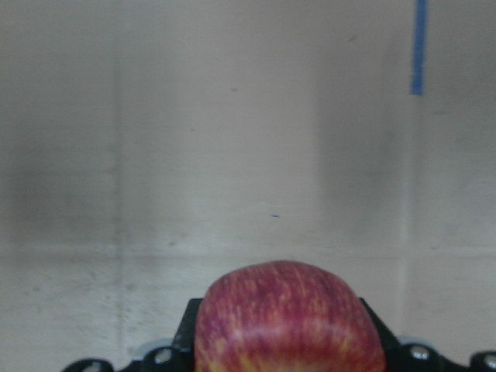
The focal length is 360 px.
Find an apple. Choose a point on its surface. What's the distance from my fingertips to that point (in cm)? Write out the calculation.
Where the fingertips would meet: at (277, 318), depth ≈ 16.0 cm
Apple: at (277, 315), depth ≈ 11.0 cm
Forward = object depth - fingertip depth = 11.0 - 16.0 = -5.0 cm
Right of the fingertips ≈ -0.3 cm
Down from the fingertips ≈ -1.9 cm
Total distance = sqrt(forward^2 + right^2 + down^2) = sqrt((-5.0)^2 + (-0.3)^2 + (-1.9)^2) = 5.4 cm
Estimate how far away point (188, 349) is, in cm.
11.2
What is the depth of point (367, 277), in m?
0.31
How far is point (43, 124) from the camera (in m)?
0.30
